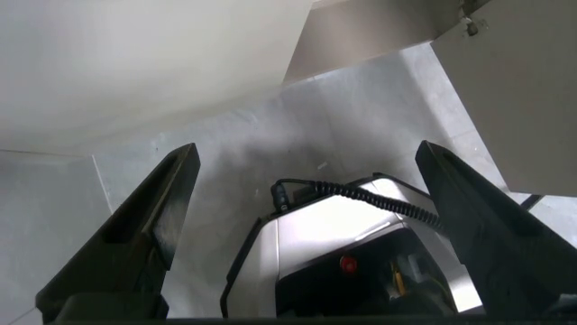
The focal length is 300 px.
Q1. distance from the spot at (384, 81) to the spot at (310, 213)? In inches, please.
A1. about 17.5 inches

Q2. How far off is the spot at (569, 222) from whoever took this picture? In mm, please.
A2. about 805 millimetres

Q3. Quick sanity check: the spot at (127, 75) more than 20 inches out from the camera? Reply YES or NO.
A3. NO

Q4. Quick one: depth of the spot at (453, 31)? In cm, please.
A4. about 56.2 centimetres

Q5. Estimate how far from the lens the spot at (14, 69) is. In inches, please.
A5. about 7.1 inches

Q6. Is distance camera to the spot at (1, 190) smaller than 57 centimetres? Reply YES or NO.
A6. YES

